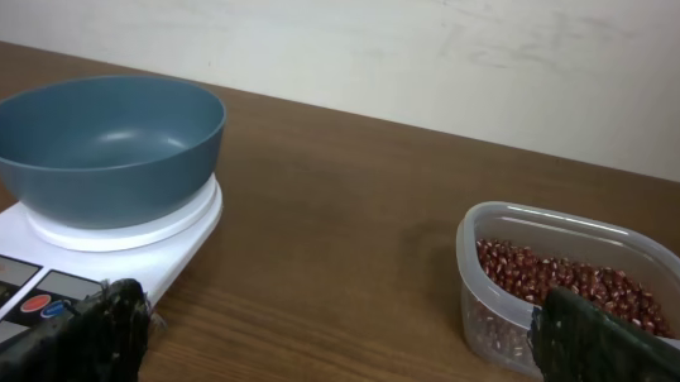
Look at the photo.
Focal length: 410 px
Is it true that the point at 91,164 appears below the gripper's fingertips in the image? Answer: no
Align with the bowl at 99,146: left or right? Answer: left
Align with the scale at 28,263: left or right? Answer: left
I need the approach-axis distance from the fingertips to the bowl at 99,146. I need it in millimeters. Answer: 271 millimeters
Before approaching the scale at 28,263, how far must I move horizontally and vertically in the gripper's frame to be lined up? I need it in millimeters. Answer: 221 millimeters left, 115 millimeters down
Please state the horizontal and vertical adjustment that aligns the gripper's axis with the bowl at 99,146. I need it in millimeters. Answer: 230 millimeters left, 79 millimeters down
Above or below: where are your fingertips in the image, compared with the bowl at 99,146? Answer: below
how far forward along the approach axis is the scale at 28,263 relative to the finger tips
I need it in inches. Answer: 5.9 inches
